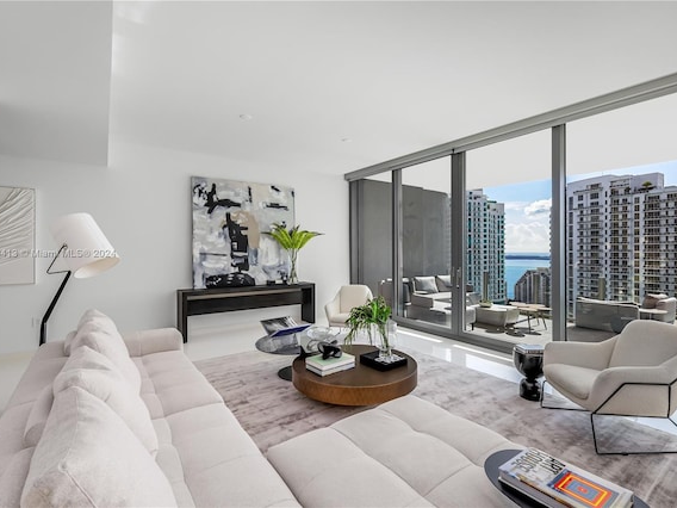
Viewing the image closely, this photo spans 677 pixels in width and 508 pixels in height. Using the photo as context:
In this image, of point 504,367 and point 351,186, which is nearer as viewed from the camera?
point 504,367

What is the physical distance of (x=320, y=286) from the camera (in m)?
6.57

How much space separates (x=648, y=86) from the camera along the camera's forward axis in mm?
3017

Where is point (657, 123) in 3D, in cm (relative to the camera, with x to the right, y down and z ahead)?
(308, -126, 339)

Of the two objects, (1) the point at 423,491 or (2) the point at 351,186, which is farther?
(2) the point at 351,186

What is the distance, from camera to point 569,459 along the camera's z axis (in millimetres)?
2113

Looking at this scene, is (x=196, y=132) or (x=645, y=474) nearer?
(x=645, y=474)

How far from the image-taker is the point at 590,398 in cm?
230

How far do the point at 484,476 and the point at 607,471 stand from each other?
1179 mm

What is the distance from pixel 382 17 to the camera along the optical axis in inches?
88.2

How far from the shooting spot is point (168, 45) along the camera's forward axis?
254cm

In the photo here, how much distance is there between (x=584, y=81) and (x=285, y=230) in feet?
14.1

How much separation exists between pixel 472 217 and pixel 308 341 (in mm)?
2872

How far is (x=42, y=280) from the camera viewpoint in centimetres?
441

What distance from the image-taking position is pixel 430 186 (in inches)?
219

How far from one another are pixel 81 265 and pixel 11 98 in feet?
4.77

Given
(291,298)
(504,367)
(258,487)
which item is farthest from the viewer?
(291,298)

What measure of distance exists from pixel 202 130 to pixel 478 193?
364 cm

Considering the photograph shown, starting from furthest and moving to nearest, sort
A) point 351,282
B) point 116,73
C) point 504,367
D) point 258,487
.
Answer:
point 351,282 > point 504,367 > point 116,73 > point 258,487

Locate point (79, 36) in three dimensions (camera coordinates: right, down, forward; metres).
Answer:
(-1.34, -1.13, 1.87)

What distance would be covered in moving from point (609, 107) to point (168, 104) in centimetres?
427

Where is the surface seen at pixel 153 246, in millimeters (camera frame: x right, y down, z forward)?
(-2602, -109, 5057)

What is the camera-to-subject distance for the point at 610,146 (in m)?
3.64
